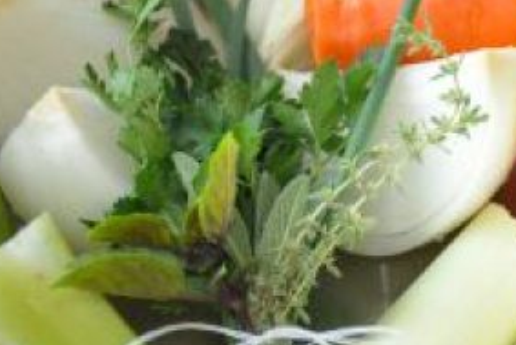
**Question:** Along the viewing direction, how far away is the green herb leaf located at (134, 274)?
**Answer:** About 62.0 centimetres.

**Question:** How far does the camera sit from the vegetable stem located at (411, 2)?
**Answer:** About 66.0 centimetres.

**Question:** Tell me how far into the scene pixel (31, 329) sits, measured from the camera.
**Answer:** About 62.3 centimetres.

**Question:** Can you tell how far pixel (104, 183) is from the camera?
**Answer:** About 64.9 centimetres.

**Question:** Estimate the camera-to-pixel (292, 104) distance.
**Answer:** About 63.8 centimetres.

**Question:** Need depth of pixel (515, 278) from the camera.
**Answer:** About 64.2 centimetres.

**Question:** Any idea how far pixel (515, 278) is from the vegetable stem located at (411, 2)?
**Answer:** About 8.3 centimetres.

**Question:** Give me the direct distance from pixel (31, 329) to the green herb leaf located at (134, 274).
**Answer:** About 3.1 centimetres.

